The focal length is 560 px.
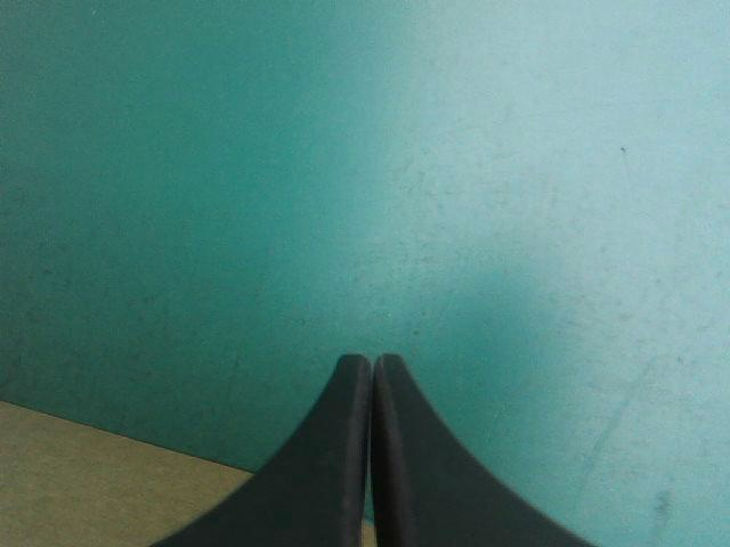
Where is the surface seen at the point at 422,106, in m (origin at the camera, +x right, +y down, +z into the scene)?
(0.027, -0.065, 0.260)

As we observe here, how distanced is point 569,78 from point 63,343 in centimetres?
28.2

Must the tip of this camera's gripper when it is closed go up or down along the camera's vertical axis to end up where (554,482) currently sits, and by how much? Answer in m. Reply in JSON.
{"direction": "down", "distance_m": 0.067}

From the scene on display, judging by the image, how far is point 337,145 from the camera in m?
0.27

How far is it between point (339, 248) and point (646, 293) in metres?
0.13

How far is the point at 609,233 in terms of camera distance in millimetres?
239

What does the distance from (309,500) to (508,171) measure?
0.21 meters

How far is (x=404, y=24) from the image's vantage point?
0.26 meters

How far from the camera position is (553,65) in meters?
0.25

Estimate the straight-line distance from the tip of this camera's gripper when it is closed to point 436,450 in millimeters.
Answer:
41

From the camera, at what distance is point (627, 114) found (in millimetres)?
240

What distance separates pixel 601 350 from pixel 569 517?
2.81 inches

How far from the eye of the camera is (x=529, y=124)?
0.817 ft

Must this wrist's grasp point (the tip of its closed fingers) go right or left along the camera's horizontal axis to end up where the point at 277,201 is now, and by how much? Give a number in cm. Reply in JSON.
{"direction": "left", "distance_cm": 4.3}

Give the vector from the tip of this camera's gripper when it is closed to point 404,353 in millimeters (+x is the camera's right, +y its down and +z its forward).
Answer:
(17, 17, 135)

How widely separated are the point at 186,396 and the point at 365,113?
0.16 metres

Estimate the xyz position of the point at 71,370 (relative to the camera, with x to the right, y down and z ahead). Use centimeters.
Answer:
(-15.3, 6.5, 29.7)

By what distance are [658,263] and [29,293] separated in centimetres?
31.0

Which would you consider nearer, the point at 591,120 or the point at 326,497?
the point at 326,497

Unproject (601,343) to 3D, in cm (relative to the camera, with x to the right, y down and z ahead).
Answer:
(10.0, 4.1, 23.8)

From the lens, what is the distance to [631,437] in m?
0.23

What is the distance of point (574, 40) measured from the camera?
0.809ft

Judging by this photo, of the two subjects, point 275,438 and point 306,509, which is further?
point 275,438

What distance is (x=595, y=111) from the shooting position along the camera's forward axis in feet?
0.80

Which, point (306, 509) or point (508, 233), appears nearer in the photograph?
point (306, 509)
